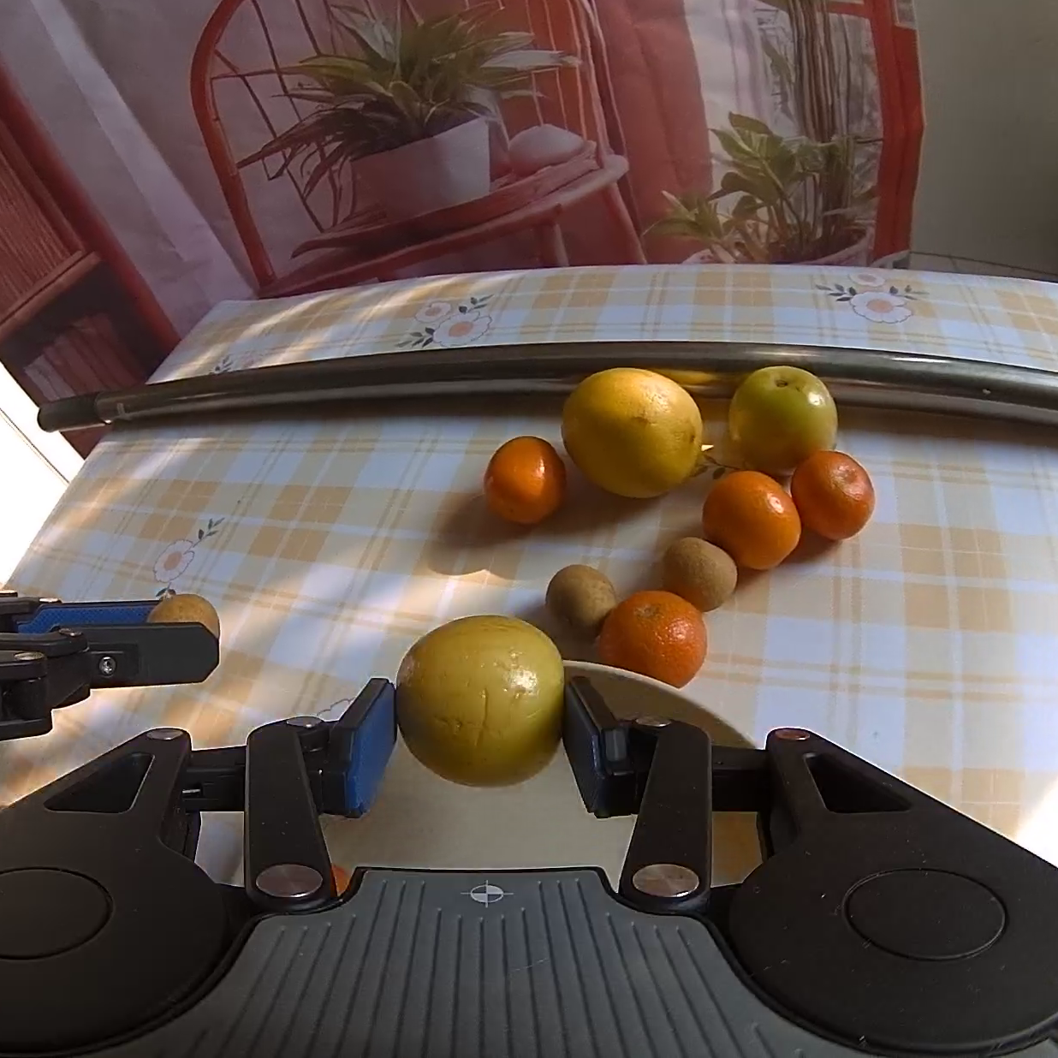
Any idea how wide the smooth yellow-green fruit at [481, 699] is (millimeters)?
35 millimeters, roughly.
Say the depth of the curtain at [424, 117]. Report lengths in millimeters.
Around 523 millimeters.
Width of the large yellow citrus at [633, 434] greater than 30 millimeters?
Yes.
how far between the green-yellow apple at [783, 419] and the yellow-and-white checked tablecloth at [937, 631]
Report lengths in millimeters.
About 105 millimeters.
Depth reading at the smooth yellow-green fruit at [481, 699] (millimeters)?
I'd say 126 millimeters.
